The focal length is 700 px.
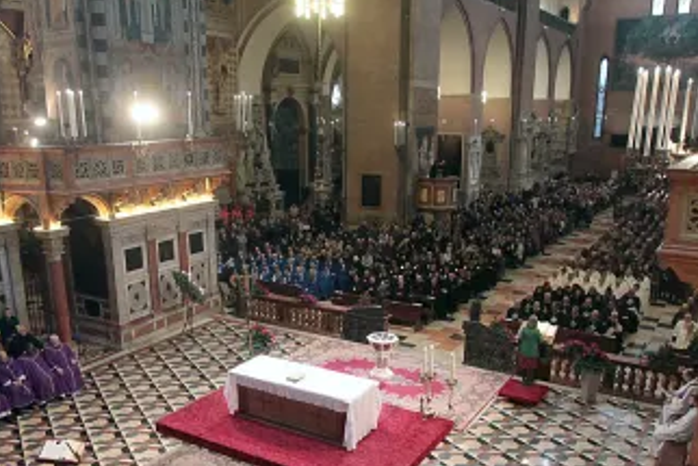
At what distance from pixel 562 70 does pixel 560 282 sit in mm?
29144

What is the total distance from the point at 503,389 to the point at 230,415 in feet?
17.6

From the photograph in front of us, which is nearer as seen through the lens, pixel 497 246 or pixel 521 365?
pixel 521 365

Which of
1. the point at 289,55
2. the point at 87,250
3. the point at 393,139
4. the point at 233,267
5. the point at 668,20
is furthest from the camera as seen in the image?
the point at 668,20

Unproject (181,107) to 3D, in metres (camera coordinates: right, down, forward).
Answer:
(-4.50, -3.26, 18.90)

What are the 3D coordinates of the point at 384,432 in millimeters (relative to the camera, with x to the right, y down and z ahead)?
(611, 3476, 11832)

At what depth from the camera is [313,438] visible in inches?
454

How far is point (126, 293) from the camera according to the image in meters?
16.2

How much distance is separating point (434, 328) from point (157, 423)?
8.01m

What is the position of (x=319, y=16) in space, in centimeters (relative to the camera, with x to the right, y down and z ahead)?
(-121, -825, 2834)

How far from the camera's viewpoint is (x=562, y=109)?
45240mm

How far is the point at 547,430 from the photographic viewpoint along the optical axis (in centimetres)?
1220

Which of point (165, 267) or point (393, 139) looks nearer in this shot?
point (165, 267)

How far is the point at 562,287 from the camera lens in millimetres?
18263

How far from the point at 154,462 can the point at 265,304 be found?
25.2ft

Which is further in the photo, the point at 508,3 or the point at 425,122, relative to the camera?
the point at 508,3

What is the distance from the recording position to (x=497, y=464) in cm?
1097

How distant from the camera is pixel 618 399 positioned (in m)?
13.6

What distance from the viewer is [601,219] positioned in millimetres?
34849

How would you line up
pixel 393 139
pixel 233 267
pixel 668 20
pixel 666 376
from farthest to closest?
pixel 668 20, pixel 393 139, pixel 233 267, pixel 666 376

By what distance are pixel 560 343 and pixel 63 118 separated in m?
11.8

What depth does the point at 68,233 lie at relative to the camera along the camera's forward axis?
51.1 ft

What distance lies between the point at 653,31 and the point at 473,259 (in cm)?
2911
